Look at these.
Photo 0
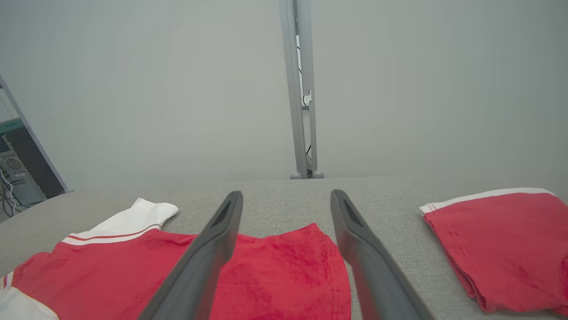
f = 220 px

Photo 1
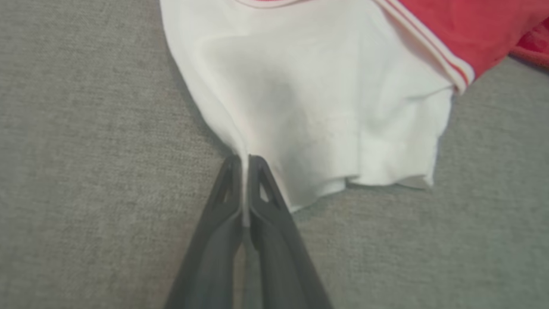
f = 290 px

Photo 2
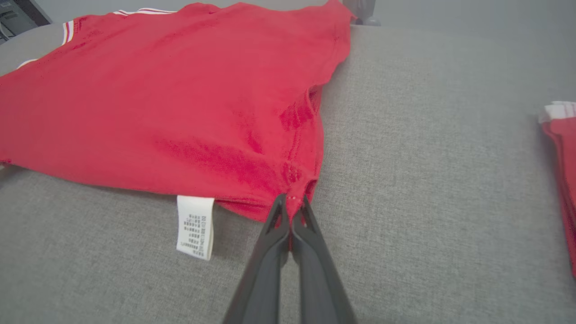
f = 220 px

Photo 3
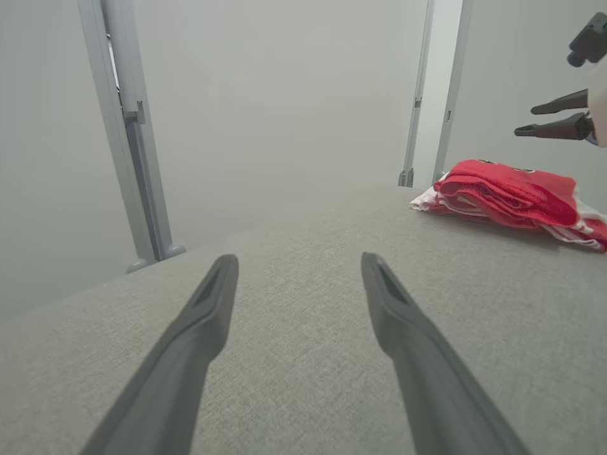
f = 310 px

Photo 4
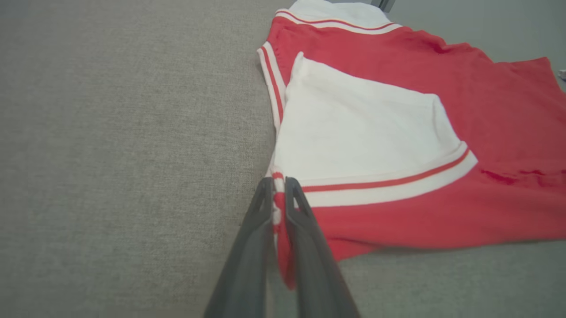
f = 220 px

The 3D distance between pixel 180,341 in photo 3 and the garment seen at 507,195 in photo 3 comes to 34.1 centimetres.
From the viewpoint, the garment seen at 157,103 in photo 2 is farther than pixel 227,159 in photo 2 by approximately 4.4 centimetres.
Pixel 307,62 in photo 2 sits 20.9 centimetres from the camera.
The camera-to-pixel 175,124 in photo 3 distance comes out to 54.4 centimetres.
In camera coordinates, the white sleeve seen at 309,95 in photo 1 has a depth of 9.1 centimetres.
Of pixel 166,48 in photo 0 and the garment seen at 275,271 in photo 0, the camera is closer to the garment seen at 275,271 in photo 0.
